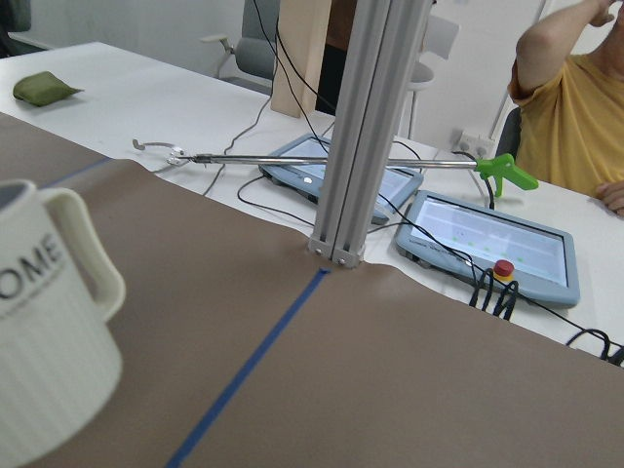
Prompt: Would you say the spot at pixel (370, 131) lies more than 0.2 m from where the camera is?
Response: Yes.

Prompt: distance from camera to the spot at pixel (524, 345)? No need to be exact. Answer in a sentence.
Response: The spot at pixel (524, 345) is at a depth of 0.50 m.

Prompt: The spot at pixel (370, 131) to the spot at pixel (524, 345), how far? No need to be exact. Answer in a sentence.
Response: The 3D distance between the spot at pixel (370, 131) and the spot at pixel (524, 345) comes to 0.29 m.

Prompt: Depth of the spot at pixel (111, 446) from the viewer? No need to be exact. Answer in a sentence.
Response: Measured from the camera, the spot at pixel (111, 446) is 0.35 m away.

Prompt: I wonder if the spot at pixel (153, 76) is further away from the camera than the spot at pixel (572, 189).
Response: Yes.

